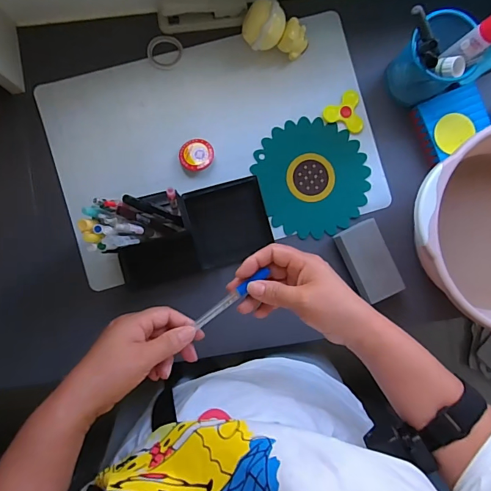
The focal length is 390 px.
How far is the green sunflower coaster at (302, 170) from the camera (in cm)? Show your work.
Edges: (303, 116), (303, 239)
Real span ≈ 17.9 cm
Span in the image = 239 - 116 = 123 px
Distance = focal length × real span / span in the image = 390 × 17.9 / 123 = 56.8 cm
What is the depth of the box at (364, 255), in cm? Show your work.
Edges: (352, 226), (386, 298)
Real span ≈ 11.3 cm
Span in the image = √((386 - 352)² + (298 - 226)²) = 80 px
Distance = focal length × real span / span in the image = 390 × 11.3 / 80 = 55.1 cm
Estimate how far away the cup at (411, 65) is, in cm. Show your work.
Edges: (470, 16), (404, 106)
Real span ≈ 15.0 cm
Span in the image = √((470 - 404)² + (106 - 16)²) = 112 px
Distance = focal length × real span / span in the image = 390 × 15.0 / 112 = 52.2 cm
